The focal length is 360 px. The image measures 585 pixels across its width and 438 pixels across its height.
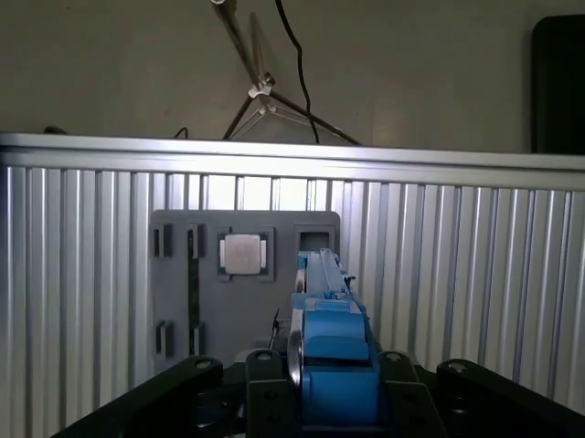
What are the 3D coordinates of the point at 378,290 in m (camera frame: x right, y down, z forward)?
(0.094, 0.077, 0.397)

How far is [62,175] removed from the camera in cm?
40.0

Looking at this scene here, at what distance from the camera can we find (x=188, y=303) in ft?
1.21

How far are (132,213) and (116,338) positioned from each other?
0.473 feet

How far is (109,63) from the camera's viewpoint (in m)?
1.19

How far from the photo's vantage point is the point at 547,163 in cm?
38.5

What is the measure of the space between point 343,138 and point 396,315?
32.34 inches

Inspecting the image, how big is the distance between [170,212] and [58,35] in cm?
120.9

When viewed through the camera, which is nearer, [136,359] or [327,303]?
[327,303]

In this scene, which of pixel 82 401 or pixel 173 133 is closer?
pixel 82 401

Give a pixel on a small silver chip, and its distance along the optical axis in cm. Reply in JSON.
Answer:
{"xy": [244, 255], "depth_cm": 37.6}

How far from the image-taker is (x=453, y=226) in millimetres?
395

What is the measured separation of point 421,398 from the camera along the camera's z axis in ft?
0.27

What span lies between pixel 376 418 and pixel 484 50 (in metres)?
1.39

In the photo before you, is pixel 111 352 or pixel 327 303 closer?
pixel 327 303

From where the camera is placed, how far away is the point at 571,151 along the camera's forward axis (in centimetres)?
110.3

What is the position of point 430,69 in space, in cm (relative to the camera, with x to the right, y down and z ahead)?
(45.2, -50.4, 118.2)

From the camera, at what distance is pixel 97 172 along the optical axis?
0.40m
